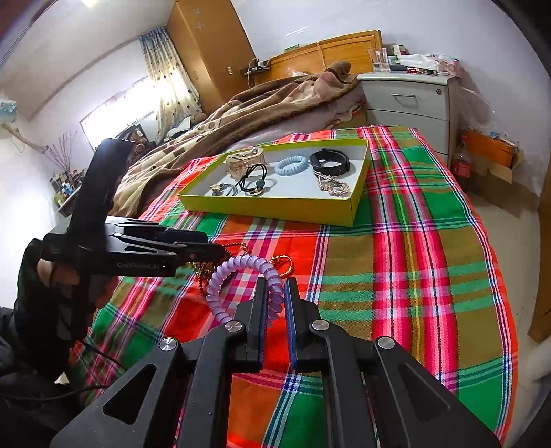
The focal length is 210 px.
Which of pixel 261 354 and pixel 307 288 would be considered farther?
pixel 307 288

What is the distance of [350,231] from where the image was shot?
19.6 cm

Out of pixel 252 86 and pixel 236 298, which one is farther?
pixel 252 86

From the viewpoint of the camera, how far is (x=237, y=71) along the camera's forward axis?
1694mm

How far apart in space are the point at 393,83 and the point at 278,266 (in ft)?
2.82

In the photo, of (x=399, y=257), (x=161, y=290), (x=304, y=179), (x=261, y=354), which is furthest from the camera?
(x=304, y=179)

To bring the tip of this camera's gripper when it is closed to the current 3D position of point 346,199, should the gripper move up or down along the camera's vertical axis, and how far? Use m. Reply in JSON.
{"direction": "up", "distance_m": 0.065}

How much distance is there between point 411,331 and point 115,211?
102.6 centimetres

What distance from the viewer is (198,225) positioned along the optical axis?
298 millimetres

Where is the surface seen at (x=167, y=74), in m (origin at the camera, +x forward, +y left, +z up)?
(1.843, 1.312, 1.936)

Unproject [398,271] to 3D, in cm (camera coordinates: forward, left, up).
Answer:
(14.7, -10.0, -3.2)

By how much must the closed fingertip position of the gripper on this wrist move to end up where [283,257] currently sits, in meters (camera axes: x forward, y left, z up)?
(0.069, -0.008, 0.012)

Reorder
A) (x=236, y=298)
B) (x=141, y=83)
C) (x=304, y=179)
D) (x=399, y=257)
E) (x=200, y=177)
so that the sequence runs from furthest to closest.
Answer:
(x=141, y=83) > (x=200, y=177) > (x=304, y=179) > (x=236, y=298) > (x=399, y=257)

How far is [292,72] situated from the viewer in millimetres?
1390

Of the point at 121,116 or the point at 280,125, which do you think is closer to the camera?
the point at 280,125

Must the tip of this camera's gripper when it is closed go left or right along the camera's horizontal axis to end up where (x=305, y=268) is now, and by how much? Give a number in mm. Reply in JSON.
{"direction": "right", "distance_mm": 26}

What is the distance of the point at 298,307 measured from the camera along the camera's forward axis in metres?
0.09

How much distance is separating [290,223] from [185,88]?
9.146 ft

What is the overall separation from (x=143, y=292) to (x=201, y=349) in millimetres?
224

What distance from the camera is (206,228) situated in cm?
28.4

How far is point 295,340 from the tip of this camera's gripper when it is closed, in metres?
0.06

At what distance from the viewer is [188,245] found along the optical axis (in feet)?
0.60

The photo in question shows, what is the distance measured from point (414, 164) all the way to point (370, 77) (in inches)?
27.79

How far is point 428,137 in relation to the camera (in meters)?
0.61

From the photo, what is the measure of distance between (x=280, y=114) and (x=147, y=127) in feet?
7.34

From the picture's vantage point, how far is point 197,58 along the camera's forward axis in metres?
1.52

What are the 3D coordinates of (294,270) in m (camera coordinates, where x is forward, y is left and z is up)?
(0.186, -0.018, -0.035)
